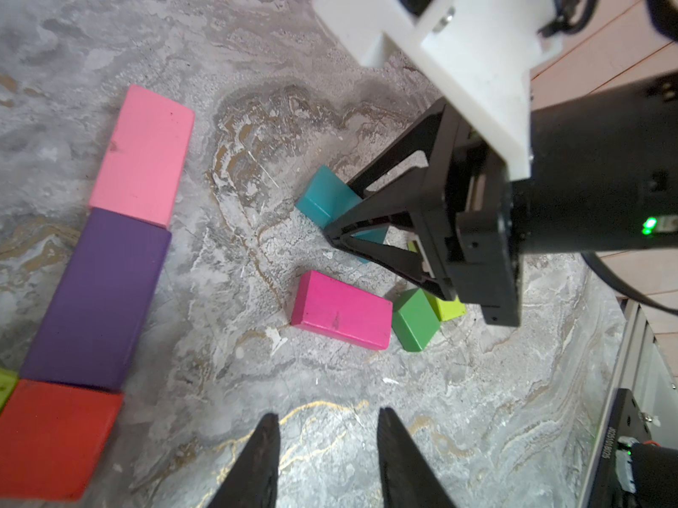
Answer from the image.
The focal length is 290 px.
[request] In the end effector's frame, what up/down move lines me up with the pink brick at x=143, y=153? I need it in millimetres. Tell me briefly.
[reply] It's 71 mm up in the gripper's frame.
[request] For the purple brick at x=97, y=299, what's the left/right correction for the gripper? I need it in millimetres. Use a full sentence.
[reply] Relative to the jaws, the side-to-side position of the purple brick at x=97, y=299 is 85 mm to the left.
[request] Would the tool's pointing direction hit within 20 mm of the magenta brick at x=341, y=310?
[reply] Yes.
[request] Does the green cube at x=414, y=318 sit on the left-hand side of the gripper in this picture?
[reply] No.
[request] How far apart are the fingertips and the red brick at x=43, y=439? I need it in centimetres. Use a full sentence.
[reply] From the fingertips, the distance to the red brick at x=43, y=439 comes to 9.0 cm.
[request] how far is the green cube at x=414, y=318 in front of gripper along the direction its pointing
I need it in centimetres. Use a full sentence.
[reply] Counting only the direction the gripper points, the green cube at x=414, y=318 is ahead of the jaw tips by 8.7 cm.
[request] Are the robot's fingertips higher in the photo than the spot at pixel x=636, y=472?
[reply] Yes.
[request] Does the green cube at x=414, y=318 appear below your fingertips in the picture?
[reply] No.
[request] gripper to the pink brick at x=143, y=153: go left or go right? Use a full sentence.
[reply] Relative to my fingers, the pink brick at x=143, y=153 is on my left.
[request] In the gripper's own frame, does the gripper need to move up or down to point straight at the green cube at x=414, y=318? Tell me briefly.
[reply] Move down.
